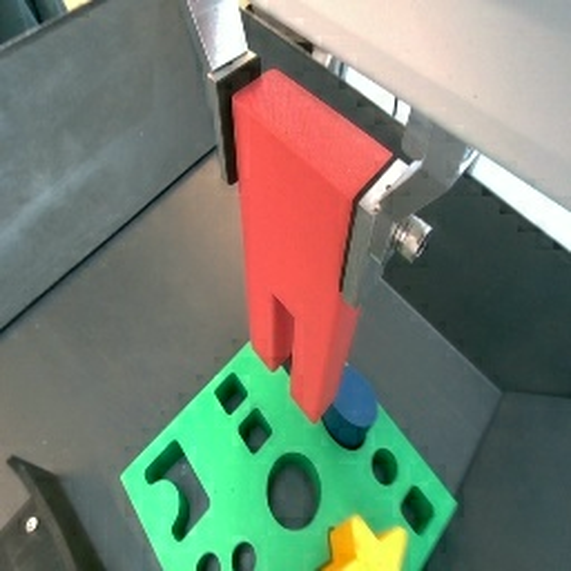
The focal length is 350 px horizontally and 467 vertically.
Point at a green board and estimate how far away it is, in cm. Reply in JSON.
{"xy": [224, 431], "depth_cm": 35.1}
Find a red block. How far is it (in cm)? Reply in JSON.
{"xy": [302, 168], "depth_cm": 11.7}
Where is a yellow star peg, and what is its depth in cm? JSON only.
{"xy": [353, 545], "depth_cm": 22.9}
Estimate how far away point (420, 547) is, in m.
0.313
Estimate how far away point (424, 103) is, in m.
0.072
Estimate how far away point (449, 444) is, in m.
0.398
